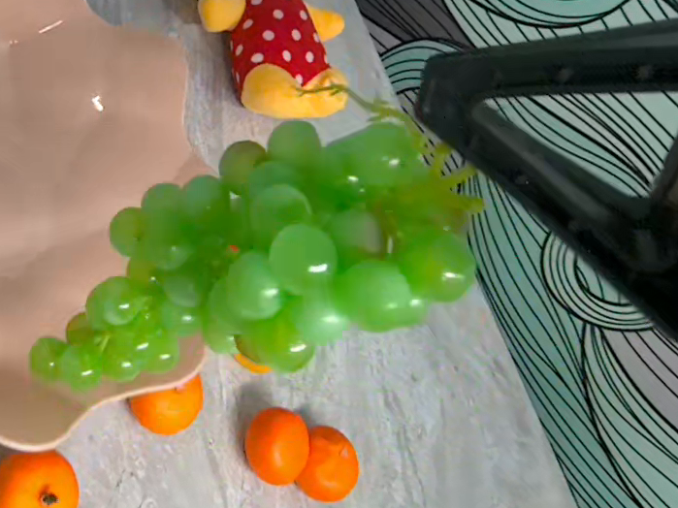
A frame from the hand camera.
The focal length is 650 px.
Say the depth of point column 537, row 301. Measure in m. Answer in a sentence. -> From where the picture was taken, point column 537, row 301 is about 0.770 metres away.
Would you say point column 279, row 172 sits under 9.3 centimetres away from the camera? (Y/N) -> N
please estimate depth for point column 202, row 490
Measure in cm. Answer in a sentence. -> The distance between the lens and point column 202, row 490 is 39.1 centimetres.
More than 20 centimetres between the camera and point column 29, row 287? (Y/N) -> Y
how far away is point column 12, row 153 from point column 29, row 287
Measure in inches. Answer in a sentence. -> A string stretched from point column 29, row 287 to point column 12, row 153 would measure 3.0 inches.
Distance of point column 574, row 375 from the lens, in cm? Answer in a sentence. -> The camera is separated from point column 574, row 375 by 77.2 centimetres.
